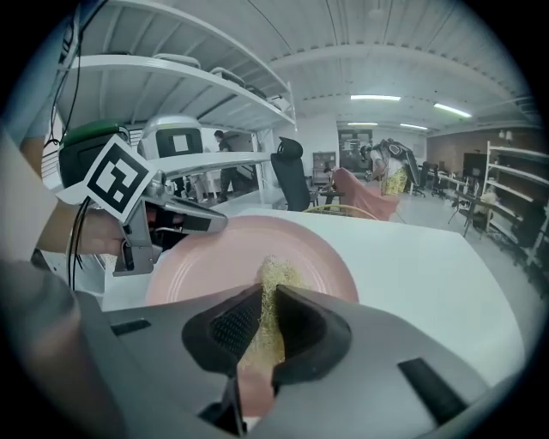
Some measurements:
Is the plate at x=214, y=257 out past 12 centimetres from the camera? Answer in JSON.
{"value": true}
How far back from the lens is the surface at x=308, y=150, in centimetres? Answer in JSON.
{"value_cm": 435.0}
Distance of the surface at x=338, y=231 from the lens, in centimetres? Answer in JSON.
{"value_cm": 31.3}
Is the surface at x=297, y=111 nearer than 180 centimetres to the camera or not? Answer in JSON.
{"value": false}
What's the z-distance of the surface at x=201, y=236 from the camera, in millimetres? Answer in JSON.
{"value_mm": 196}
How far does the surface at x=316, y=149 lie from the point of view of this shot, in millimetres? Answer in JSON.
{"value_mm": 4252}
